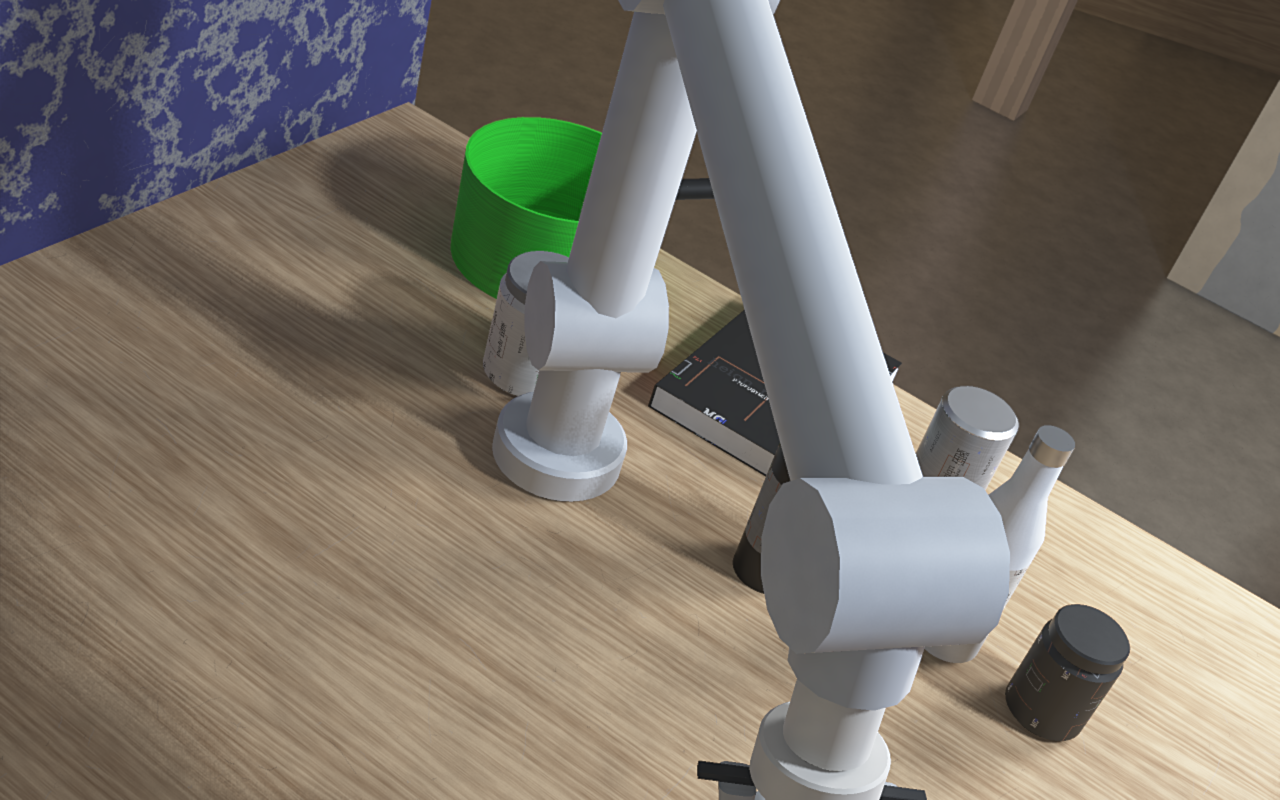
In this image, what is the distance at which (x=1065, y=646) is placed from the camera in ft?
3.701

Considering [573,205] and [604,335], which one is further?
[573,205]

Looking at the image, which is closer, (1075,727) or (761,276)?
(761,276)

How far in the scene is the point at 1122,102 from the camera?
403.4 centimetres

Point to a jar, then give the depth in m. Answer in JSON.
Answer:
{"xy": [1067, 672], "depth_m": 1.131}

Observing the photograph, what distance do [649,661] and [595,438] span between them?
21.4 cm

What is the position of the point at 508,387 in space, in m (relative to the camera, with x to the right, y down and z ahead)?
(-0.123, -0.012, 1.344)

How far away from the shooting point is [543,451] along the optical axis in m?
1.251

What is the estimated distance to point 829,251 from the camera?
82.3 centimetres

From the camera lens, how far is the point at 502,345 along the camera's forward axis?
4.348 ft

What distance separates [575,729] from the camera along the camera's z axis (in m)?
1.073

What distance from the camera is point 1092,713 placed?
1166mm

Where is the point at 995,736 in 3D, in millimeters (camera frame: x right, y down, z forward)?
(289, 273, 1170)

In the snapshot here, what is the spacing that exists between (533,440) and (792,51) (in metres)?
2.710

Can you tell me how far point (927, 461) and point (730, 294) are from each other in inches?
13.21

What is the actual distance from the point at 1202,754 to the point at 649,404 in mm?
577

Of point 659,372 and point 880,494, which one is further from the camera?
point 659,372

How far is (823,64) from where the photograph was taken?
3736mm
